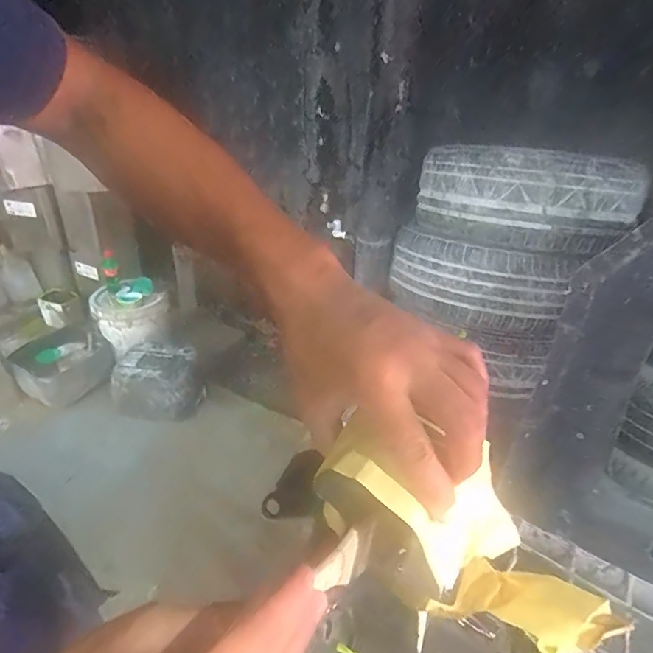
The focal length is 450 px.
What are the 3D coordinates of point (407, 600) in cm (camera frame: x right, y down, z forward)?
(5.3, 17.8, 29.1)

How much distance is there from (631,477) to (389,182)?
1084 millimetres

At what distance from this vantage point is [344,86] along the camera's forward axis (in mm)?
1679

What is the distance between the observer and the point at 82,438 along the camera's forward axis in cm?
158.5

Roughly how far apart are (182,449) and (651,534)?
4.594ft

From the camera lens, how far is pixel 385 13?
1.088 m

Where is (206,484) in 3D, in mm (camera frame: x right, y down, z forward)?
(-420, 554, 1569)

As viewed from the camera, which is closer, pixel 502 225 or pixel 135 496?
pixel 502 225

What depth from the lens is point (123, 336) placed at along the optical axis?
5.641 ft

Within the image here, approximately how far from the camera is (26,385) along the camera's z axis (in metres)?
1.624

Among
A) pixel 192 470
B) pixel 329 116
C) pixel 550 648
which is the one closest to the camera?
pixel 550 648

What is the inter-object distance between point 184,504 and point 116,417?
419 millimetres

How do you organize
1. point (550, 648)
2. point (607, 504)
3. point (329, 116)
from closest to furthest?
1. point (550, 648)
2. point (607, 504)
3. point (329, 116)

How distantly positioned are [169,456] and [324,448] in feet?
4.893

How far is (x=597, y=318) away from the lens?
0.987 meters

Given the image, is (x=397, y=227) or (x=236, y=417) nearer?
(x=397, y=227)

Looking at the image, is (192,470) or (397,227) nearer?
(397,227)

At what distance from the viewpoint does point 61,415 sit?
1.612 metres

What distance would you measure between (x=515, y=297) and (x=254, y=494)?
3.496ft

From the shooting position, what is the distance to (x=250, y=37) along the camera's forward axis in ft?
5.787

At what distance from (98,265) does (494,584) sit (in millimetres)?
2023

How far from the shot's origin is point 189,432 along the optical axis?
1651 millimetres

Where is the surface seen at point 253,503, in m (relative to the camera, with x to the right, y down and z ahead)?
(-0.252, 0.606, 1.536)
